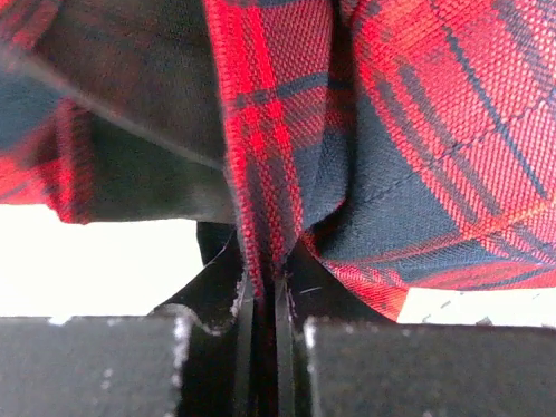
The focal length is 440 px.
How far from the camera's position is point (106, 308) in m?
0.243

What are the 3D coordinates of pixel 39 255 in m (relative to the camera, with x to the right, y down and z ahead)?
(-0.123, 0.024, 0.222)

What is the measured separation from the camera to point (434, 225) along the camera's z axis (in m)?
0.127

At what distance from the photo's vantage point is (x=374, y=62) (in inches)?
4.71

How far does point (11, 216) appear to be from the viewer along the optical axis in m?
0.209

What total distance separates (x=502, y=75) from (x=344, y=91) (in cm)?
4.0

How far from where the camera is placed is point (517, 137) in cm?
11.3

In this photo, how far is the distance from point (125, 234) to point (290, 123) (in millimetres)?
135

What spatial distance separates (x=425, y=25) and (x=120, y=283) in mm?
194

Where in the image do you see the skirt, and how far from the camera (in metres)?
(442, 106), 0.115 metres

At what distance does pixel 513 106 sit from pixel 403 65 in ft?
0.096

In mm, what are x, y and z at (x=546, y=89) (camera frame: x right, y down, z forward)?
(65, -29, 107)

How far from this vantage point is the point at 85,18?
0.105 m

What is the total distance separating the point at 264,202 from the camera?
111 millimetres

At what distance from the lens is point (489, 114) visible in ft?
0.369
